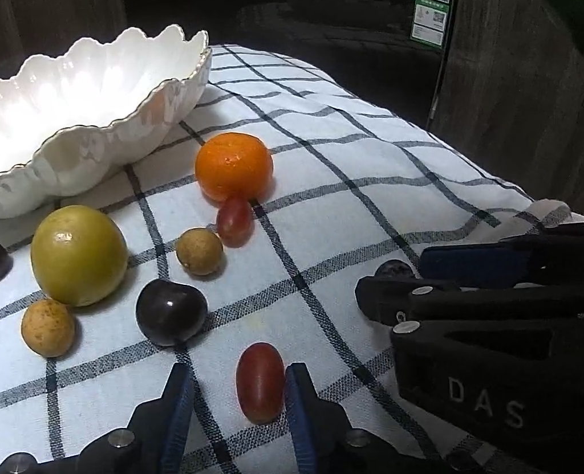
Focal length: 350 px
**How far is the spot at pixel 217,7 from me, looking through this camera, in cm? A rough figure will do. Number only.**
49

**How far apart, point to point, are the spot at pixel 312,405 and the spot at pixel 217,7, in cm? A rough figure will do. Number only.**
60

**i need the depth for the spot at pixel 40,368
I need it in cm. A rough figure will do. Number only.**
12

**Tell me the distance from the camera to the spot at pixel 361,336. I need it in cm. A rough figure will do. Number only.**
14

